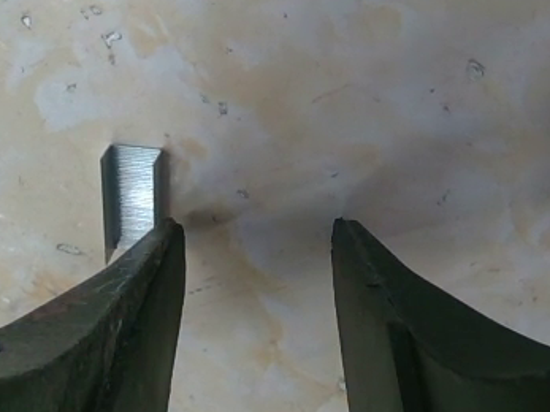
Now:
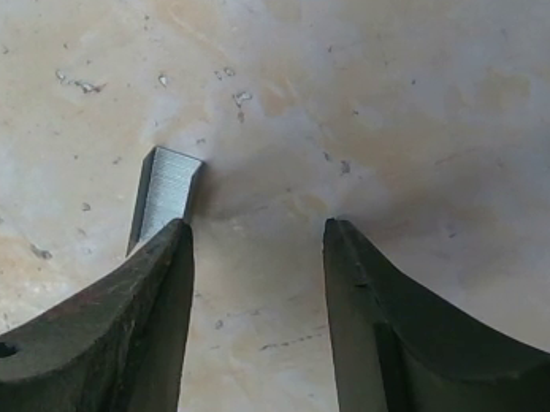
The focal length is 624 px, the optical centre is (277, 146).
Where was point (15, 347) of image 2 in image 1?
on the gripper
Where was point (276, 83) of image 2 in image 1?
[146, 20]
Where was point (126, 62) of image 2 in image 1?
out of view
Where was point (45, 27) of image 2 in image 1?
out of view
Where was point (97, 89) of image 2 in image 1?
out of view
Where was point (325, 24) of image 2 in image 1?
out of view
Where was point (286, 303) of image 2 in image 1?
hidden
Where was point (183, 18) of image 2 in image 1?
out of view
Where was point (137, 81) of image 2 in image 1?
out of view
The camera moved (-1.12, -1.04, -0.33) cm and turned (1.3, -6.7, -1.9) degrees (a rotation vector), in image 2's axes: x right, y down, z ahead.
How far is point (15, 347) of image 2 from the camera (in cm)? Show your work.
In image 1: it moves with the camera, so can't triangulate
Estimated depth ~ 7.4 cm
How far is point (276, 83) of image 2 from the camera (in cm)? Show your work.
In image 1: (146, 20)
Lens distortion: small
With the camera's turn undone = (146, 20) rotated by (-1.3, 6.7, 1.9) degrees = (225, 34)
Shift in x = 225 - 276 = -51 px
Pixels from centre = 225 - 277 = -52 px
Depth = (focal length * move right - pixels from centre * move ahead) / shift = (624 * (-1.12) - (-52) * (-0.33)) / (-51) = (-698.88 - 17.16) / (-51) = -716.04 / (-51) = 14.0 cm
